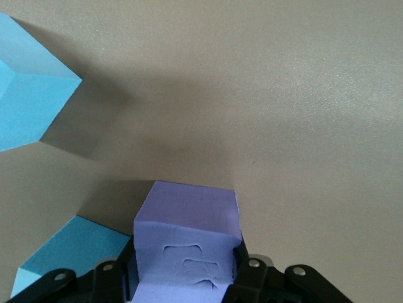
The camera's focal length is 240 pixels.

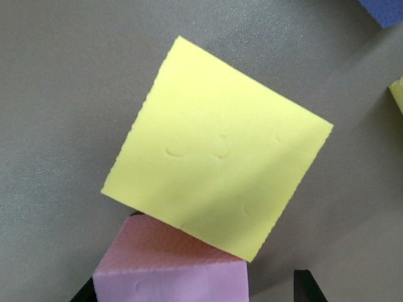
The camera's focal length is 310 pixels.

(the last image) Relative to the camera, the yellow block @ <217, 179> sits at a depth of 108 mm.
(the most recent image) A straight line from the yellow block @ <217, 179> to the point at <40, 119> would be 108 mm long.
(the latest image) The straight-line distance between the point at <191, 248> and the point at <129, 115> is 77 mm.
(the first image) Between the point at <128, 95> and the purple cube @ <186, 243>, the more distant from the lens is the point at <128, 95>.
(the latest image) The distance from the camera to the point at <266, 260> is 179 mm.
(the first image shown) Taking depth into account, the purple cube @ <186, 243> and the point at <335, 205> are 121 mm apart.
